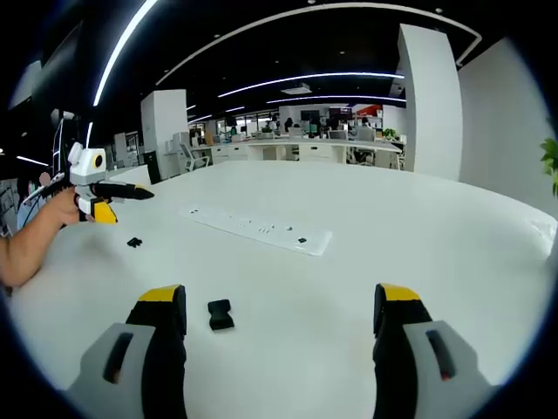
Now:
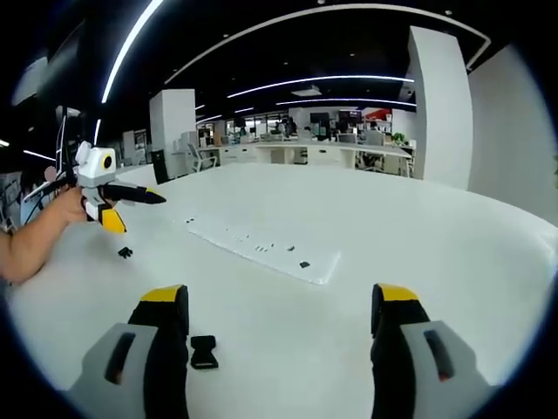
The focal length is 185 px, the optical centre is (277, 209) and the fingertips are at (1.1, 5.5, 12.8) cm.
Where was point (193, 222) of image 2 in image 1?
[197, 212]
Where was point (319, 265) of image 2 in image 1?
[314, 240]
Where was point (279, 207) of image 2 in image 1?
[276, 197]
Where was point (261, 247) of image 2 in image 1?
[263, 229]
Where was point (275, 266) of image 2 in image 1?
[274, 243]
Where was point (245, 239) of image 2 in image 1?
[248, 224]
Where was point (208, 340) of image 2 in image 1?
[223, 303]
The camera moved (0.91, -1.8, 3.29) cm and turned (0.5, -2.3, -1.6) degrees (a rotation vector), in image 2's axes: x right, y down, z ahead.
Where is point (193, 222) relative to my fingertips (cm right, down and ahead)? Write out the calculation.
In image 1: (197, 212)
Lens distortion: small
Corrected for the turn = (197, 212) rotated by (-0.5, 2.3, 1.6) degrees = (206, 211)
Parallax in x = 206 - 193 = 13 px
Pixels from centre = 206 - 277 = -71 px
Depth = (focal length × move right - pixels from centre × move ahead) / parallax = (185 × 0.91 - (-71) × 3.29) / 13 = (168.35 - (-233.59)) / 13 = 401.94 / 13 = 30.9 cm
Right of the camera ≈ -15.1 cm
Down from the camera ≈ 2.3 cm
From the fingertips = (right, down, depth) - fingertips = (-15.1, 2.3, 30.9) - (1.1, 5.5, 12.8) = (-16.2, -3.2, 18.1) cm
Between the fingers? no
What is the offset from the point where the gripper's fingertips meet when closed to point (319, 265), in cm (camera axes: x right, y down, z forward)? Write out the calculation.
In image 1: (314, 240)
Lens distortion: too large to triangulate
Estimated depth ≈ 19.3 cm
Right of the camera ≈ 4.6 cm
Down from the camera ≈ 6.2 cm
From the fingertips = (right, down, depth) - fingertips = (4.6, 6.2, 19.3) - (1.1, 5.5, 12.8) = (3.5, 0.7, 6.5) cm
Between the fingers? no
